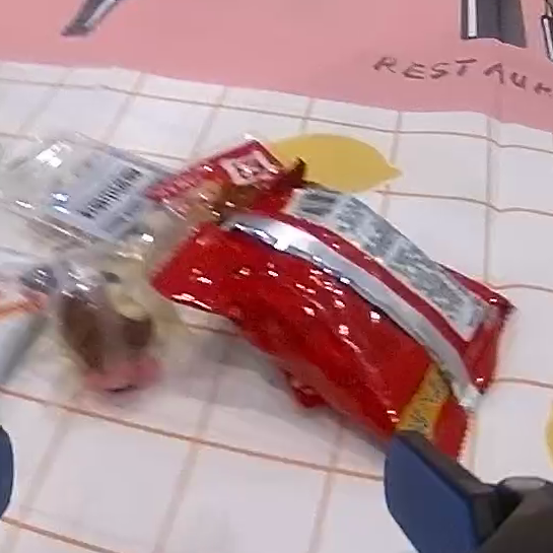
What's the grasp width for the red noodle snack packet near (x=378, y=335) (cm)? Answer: 6.7 centimeters
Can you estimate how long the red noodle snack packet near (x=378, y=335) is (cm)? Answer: 11.4 centimeters
